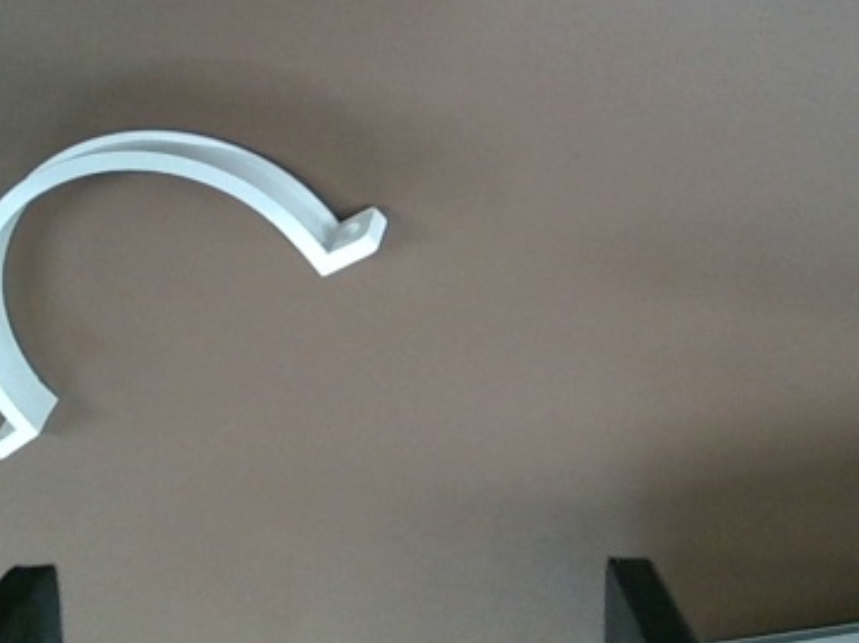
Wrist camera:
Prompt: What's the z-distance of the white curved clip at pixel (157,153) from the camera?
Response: Estimated at 13.2 inches.

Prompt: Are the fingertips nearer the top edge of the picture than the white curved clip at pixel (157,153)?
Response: No.

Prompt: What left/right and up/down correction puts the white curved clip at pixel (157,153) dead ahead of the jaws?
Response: About 3.0 inches left and 3.0 inches up.

